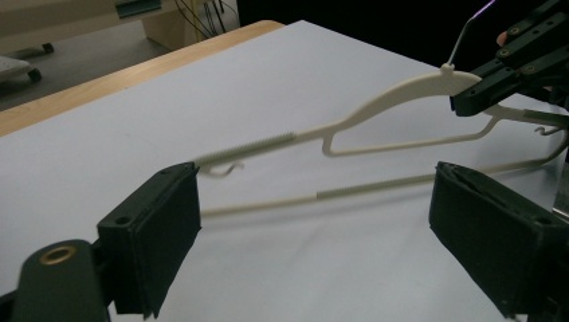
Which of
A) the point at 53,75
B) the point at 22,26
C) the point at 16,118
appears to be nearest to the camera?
the point at 16,118

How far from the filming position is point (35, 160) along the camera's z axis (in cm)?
30.4

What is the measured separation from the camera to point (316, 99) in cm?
41.0

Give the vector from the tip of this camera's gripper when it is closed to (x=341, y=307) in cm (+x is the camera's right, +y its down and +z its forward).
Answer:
(3.2, 10.1, 10.0)

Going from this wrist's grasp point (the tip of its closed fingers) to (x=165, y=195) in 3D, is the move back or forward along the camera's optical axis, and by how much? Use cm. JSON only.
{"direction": "back", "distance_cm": 3.5}

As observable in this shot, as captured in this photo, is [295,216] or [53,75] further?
[53,75]

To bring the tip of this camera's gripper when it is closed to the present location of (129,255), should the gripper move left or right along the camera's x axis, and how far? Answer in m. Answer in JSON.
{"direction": "left", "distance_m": 0.044}

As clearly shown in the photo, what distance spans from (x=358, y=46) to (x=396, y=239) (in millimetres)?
408

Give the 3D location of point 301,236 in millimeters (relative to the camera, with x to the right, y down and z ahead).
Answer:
(14, 66, 254)

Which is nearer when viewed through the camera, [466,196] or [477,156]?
[466,196]

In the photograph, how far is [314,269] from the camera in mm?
234

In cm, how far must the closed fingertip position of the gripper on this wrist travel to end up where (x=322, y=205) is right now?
17.1

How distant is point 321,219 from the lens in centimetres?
26.8

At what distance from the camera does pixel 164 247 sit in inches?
2.95

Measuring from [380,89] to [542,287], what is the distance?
1.333 ft

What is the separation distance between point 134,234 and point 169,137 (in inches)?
11.75

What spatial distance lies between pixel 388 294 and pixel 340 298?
0.038 meters

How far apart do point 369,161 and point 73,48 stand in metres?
2.140

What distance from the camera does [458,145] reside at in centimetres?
35.1

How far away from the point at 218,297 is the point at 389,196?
18.4 cm

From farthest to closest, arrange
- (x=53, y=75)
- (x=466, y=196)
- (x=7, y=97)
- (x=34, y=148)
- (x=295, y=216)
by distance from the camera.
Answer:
1. (x=53, y=75)
2. (x=7, y=97)
3. (x=34, y=148)
4. (x=295, y=216)
5. (x=466, y=196)

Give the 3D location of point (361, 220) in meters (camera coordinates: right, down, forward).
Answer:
(0.071, 0.055, 0.269)

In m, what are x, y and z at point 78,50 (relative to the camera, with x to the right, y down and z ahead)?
(-1.264, -0.680, 1.768)

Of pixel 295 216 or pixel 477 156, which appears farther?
pixel 477 156

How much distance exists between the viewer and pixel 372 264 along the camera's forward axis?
9.36 inches

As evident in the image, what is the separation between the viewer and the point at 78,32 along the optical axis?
1206 millimetres

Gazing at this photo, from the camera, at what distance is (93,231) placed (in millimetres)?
248
